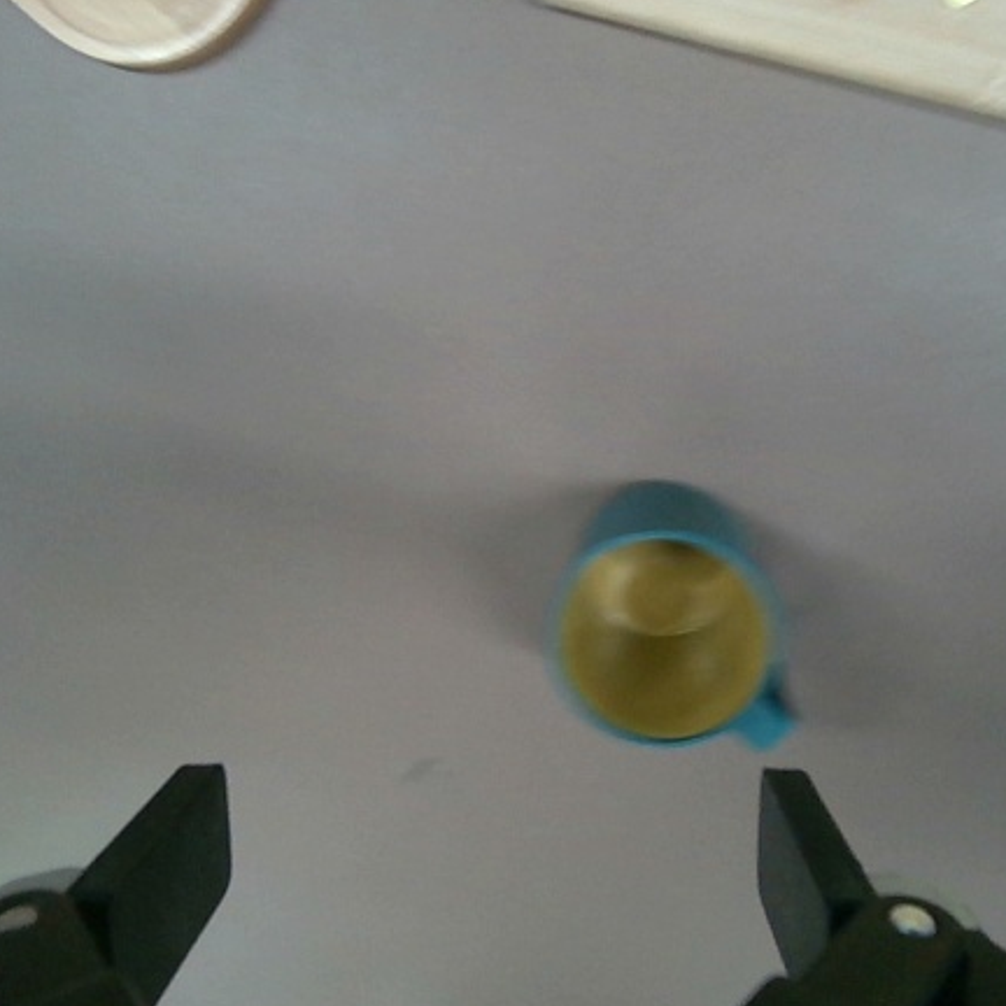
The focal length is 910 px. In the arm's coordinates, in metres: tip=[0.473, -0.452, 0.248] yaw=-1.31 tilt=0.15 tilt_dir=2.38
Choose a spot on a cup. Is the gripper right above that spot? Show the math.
Cup: at (669, 639)
Spot straight below the gripper: (598, 528)
Offset right in the image ≈ 0.032 m
Offset up in the image ≈ -0.052 m
Image right, in the arm's axes = (cos(yaw), sin(yaw)) = (cos(-1.31), sin(-1.31)) = (0.258, -0.966)
Image up, in the arm's axes = (-sin(yaw), cos(yaw)) = (0.966, 0.258)
Move = offset right · image right + offset up · image up = 0.032 · (0.258, -0.966) + (-0.052) · (0.966, 0.258) = (-0.042, -0.044) m
Target = tip + move = (0.473, -0.452) + (-0.042, -0.044) = (0.431, -0.496) m
Distance to move = √((-0.042)² + (-0.044)²) = 0.061 m
Lined up (within 0.02 m)? 0.061 ≥ 0.02, so no
